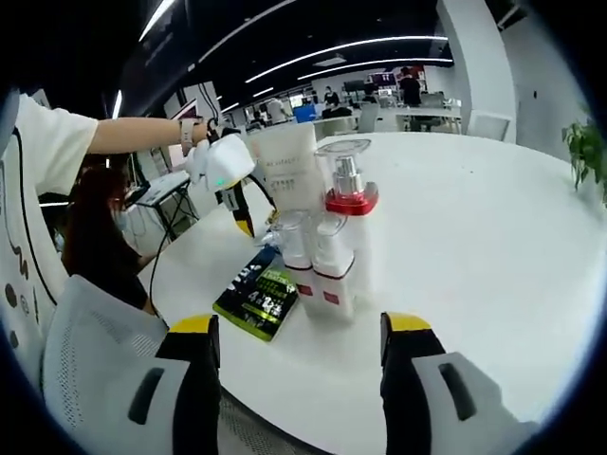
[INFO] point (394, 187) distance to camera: 40.6 cm
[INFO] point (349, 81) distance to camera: 403.6 cm
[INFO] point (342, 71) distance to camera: 392.3 cm
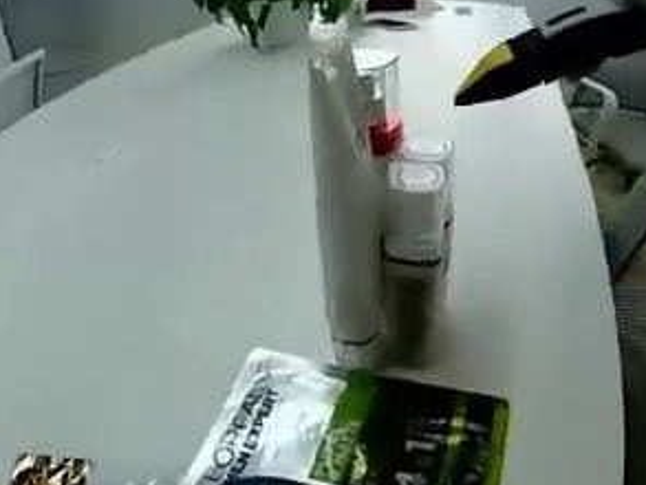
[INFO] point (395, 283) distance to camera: 23.0 cm
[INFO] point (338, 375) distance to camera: 26.4 cm
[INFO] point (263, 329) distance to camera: 30.4 cm
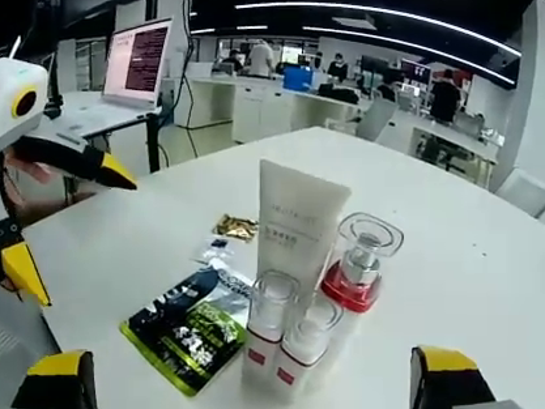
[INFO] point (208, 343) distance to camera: 24.5 cm
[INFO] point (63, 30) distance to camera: 330.8 cm
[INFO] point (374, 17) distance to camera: 402.0 cm
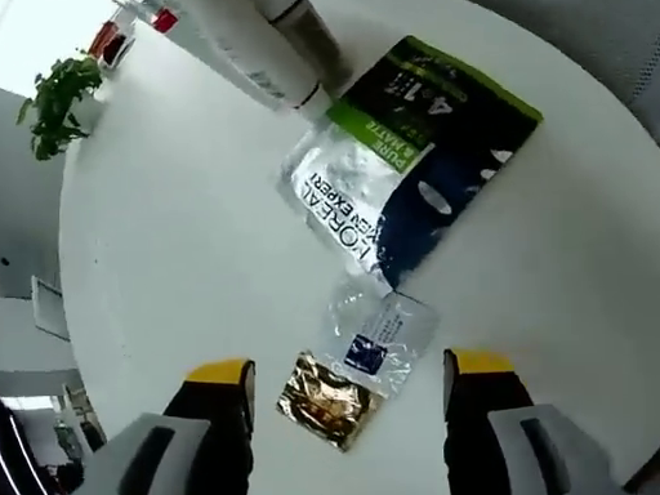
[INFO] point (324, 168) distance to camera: 17.6 cm
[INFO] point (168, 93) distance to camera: 30.9 cm
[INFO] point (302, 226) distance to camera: 18.2 cm
